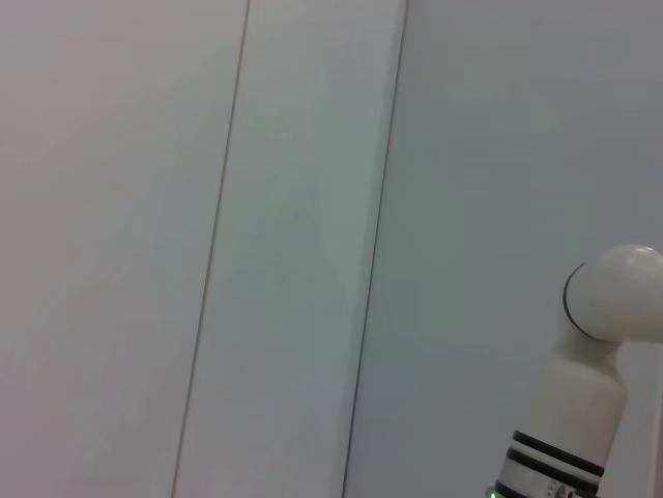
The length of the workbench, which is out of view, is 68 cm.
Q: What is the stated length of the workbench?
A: The stated length of the workbench is 68 cm.
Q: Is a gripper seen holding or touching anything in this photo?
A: No gripper is visible in the photo, so nothing can be seen being held or touched by one.
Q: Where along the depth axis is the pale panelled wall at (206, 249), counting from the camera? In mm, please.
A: Depth: 586 mm.
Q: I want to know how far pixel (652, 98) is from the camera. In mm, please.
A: Close to 800 mm.
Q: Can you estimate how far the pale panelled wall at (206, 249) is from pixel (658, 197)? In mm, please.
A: Around 556 mm, point to point.
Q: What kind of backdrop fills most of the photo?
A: Most of the photo is filled by a plain, pale surface divided by thin dark seams.
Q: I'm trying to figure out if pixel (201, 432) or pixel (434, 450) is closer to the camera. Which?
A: Pixel (201, 432) is closer.
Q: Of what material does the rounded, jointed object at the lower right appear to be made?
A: Smooth plastic or painted metal.
